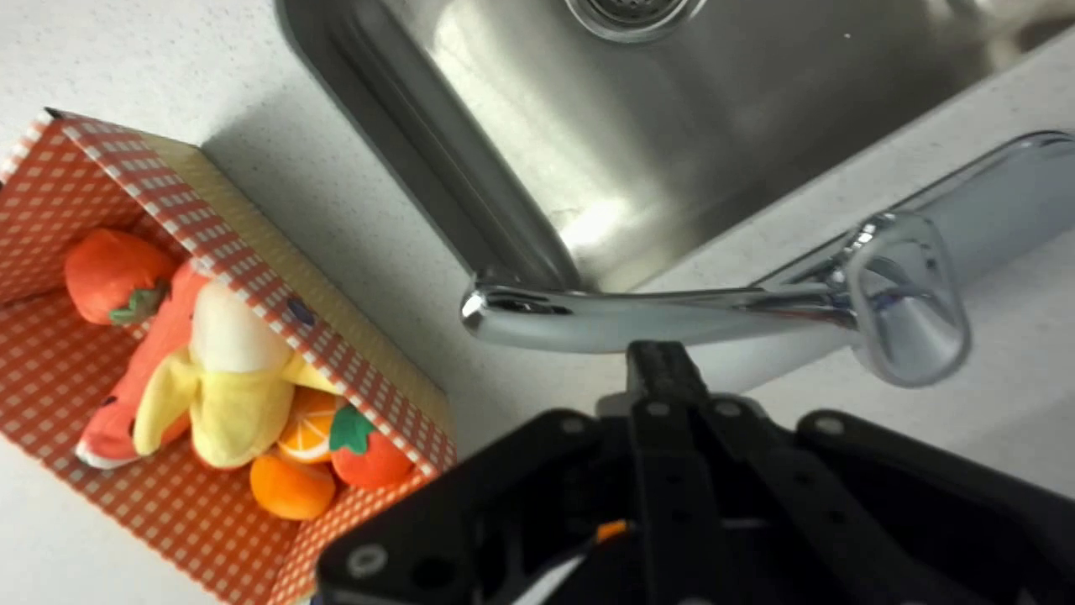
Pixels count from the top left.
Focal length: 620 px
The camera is 361 mm above the work surface.
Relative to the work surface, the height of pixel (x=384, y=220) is 0 mm.
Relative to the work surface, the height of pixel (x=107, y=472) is 87 mm.
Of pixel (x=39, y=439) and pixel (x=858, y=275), pixel (x=39, y=439) is higher.
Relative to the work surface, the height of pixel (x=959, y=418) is 0 mm.
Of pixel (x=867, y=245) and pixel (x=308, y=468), pixel (x=867, y=245) is lower.
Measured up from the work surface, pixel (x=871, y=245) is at 31 mm.
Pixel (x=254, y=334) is 86 mm above the work surface.
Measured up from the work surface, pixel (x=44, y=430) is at 88 mm.
